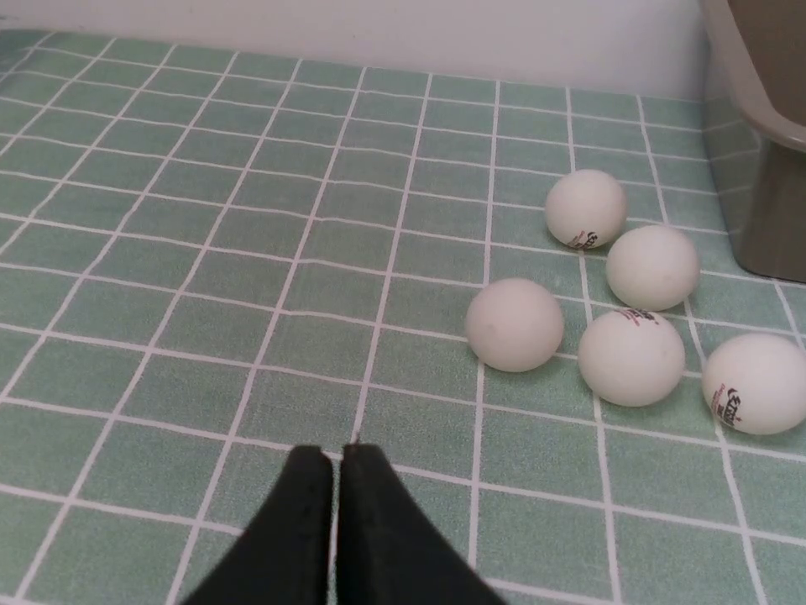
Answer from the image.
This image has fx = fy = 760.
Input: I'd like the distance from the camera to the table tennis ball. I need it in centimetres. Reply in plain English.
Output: Approximately 30.9 cm.
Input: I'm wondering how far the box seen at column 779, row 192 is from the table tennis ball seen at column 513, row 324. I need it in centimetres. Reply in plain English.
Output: Best guess: 14.3 cm.
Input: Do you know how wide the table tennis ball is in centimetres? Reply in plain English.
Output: 4.0 cm or so.
